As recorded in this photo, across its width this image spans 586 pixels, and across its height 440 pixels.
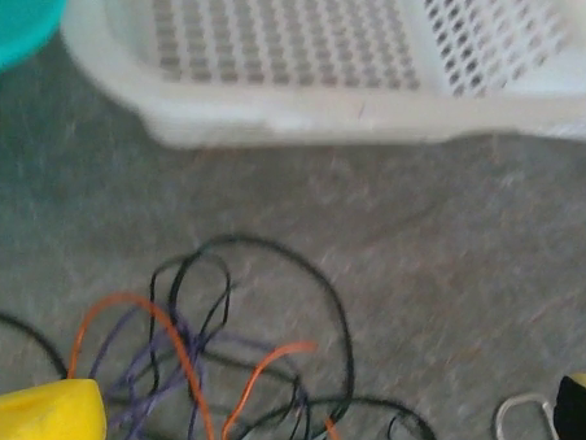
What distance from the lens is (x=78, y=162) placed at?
0.250 m

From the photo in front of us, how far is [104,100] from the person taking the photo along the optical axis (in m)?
0.264

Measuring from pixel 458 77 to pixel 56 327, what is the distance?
263 millimetres

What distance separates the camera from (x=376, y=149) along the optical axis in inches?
12.61

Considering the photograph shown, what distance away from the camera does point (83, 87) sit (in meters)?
0.262

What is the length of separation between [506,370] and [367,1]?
26.0 cm

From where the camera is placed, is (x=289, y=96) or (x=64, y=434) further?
(x=289, y=96)

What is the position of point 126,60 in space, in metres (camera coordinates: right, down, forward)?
(-0.052, -0.050, 0.162)

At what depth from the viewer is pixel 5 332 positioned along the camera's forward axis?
0.710 feet

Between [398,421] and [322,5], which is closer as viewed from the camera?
[398,421]

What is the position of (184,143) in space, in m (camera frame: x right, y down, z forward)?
(-0.055, -0.039, 0.265)

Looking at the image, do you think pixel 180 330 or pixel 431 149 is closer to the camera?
pixel 180 330

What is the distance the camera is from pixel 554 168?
38.0 cm

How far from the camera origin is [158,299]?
243mm

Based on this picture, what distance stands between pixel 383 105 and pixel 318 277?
11.4 cm

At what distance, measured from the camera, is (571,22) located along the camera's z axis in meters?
0.263

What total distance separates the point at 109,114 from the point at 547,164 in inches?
12.24

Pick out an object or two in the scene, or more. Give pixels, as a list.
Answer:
- cables (236, 409)
